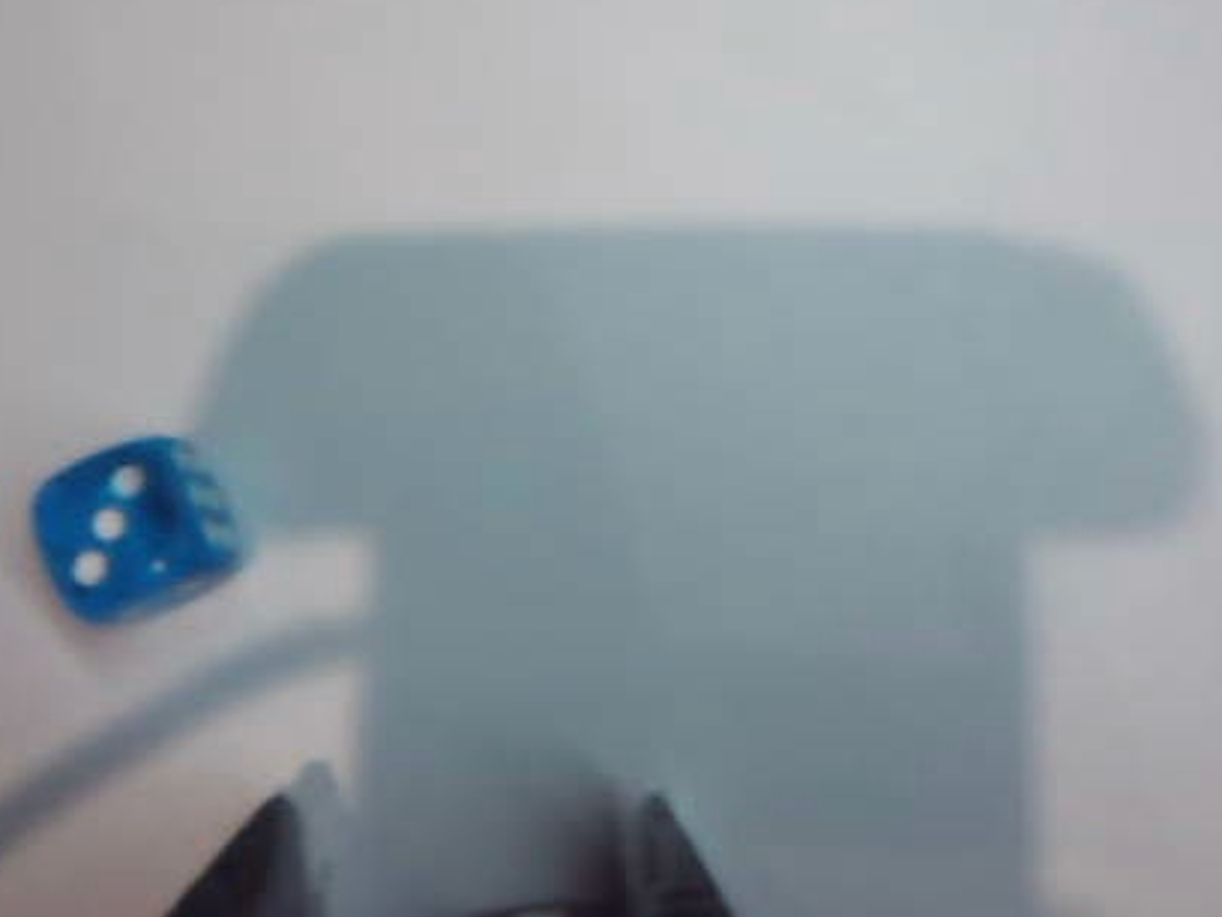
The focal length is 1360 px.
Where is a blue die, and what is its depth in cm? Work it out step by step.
Location: (136, 525)
Edges: (102, 454), (167, 605)
Span in pixels = √((167 − 102)² + (605 − 454)²) = 164 px
Real span ≈ 1.3 cm
Depth = focal length × real span ÷ span in pixels = 1360 × 1.3 ÷ 164 = 10.8 cm
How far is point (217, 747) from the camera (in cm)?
11.1
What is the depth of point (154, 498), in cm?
10.6
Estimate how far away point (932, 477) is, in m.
0.114
